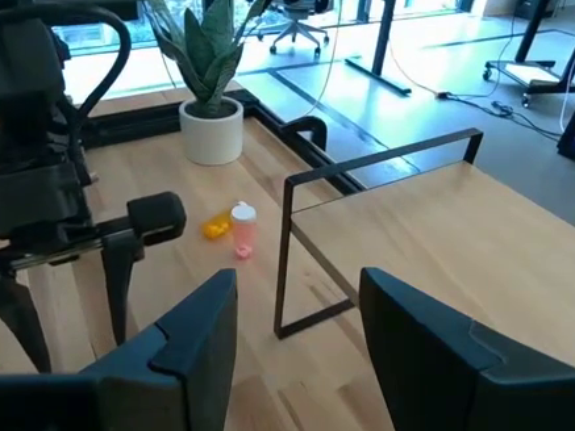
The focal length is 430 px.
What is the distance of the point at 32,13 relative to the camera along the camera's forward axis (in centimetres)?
23.8

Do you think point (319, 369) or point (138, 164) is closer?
point (319, 369)

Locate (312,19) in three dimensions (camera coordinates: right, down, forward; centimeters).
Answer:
(22.7, -184.0, 397.8)

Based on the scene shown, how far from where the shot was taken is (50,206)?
10.15 inches

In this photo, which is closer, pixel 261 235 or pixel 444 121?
pixel 261 235

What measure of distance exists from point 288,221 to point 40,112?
0.184 metres

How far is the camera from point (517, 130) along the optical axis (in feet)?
9.285

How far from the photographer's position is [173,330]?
0.071 m

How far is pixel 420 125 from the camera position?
2.784 metres

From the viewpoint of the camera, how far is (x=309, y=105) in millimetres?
2884

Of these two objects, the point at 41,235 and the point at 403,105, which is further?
the point at 403,105

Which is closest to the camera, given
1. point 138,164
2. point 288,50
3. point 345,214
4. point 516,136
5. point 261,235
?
point 345,214

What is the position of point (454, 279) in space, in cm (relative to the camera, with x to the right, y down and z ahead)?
(11.2, 4.3, 29.3)

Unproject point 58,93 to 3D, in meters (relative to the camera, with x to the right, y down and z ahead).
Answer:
(-0.141, -0.075, 0.253)

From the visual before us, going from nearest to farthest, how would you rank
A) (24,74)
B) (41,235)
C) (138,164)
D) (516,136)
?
(24,74), (41,235), (138,164), (516,136)

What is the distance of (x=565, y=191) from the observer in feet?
7.531

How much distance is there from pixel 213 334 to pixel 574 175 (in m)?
2.863

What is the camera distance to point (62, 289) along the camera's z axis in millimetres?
437

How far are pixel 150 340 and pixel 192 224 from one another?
0.483 metres

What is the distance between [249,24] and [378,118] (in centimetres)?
234.7

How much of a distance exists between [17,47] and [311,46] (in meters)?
3.941

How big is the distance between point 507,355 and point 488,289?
247mm

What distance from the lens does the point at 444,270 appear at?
11.77 inches
